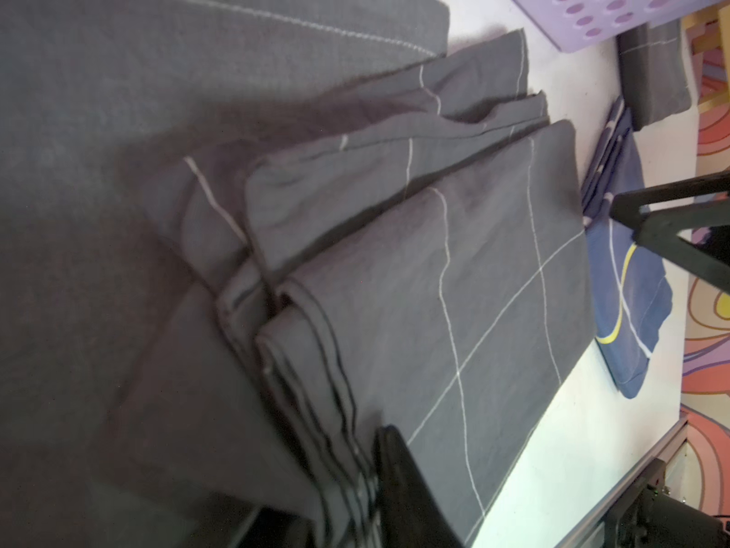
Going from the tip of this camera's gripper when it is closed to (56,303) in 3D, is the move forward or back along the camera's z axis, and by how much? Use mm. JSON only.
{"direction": "back", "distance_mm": 31}

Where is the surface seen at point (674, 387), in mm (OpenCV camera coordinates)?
(473, 163, 500)

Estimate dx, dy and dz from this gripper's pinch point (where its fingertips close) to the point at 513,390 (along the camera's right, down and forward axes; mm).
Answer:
(87, 10, 78)

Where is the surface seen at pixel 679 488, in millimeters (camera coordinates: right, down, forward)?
(526, 336, 548)

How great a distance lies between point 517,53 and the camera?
0.577 ft

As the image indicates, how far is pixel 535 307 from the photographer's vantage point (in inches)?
7.04

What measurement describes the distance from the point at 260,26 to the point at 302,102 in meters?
0.021

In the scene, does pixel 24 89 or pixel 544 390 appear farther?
pixel 544 390

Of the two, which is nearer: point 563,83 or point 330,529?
point 330,529

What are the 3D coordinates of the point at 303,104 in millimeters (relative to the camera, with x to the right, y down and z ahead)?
(-18, -46, 88)

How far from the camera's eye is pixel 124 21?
2.59 inches

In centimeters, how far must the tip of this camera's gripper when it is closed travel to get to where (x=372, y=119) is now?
9.6

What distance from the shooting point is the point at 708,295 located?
1.823 ft

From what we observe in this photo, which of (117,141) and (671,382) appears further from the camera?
(671,382)

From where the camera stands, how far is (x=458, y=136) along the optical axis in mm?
129

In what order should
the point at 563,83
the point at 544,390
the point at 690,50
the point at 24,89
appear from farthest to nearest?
the point at 690,50 → the point at 563,83 → the point at 544,390 → the point at 24,89

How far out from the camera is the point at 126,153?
67mm

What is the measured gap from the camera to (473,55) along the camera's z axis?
14.7 centimetres

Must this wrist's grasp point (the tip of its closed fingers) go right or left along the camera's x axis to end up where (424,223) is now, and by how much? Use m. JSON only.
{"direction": "right", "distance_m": 0.025}

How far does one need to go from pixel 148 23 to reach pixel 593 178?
310mm

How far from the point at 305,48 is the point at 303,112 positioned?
0.73 inches

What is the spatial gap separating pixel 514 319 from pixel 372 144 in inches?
4.65

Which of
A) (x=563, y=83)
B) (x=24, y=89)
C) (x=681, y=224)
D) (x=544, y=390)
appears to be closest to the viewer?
(x=24, y=89)

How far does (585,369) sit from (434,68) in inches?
10.89

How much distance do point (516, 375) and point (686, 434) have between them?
65.7 centimetres

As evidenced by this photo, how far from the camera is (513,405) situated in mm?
176

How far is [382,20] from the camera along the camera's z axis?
108mm
